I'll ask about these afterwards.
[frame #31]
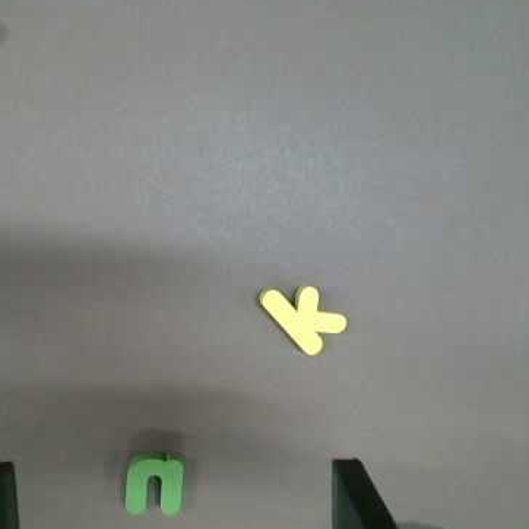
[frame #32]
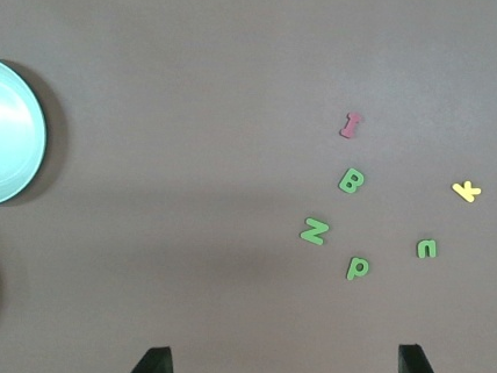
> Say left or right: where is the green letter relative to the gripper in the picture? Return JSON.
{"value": "right"}
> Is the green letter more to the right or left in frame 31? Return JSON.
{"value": "left"}
